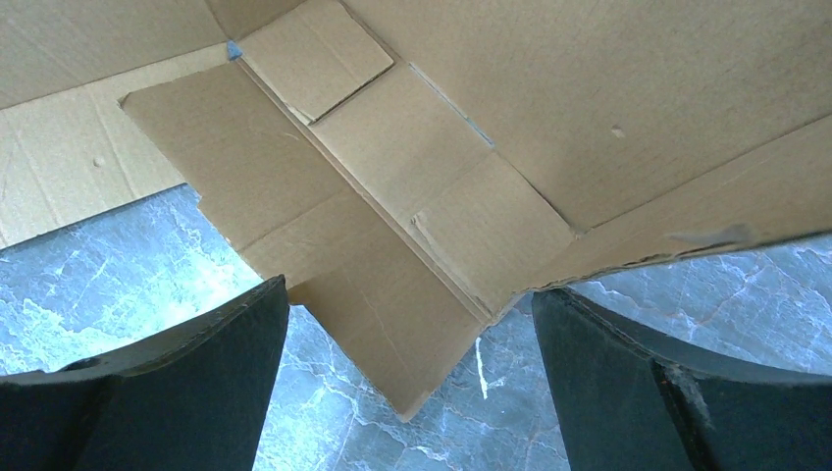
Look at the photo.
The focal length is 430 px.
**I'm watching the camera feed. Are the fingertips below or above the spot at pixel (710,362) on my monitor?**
In the frame, the fingertips are above the spot at pixel (710,362).

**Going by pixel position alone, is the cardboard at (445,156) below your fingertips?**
No.

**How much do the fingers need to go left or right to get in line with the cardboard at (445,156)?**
That's 1.6 centimeters to the right.

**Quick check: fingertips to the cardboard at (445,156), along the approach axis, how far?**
Looks like 7.3 centimeters.

